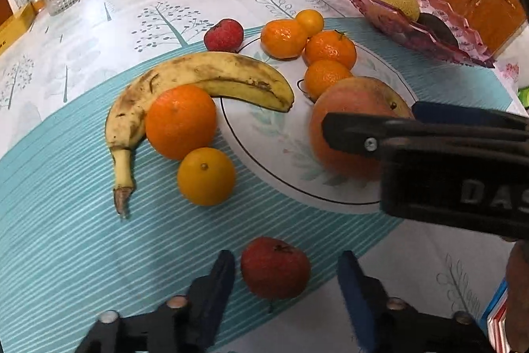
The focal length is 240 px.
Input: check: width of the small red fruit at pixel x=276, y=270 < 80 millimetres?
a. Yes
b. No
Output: a
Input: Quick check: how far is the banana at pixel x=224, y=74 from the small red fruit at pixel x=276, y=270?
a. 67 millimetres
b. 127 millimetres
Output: b
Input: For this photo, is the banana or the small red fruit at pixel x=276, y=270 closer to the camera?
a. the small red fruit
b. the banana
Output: a
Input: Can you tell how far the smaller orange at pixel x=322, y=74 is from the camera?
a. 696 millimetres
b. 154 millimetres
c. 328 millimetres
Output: b
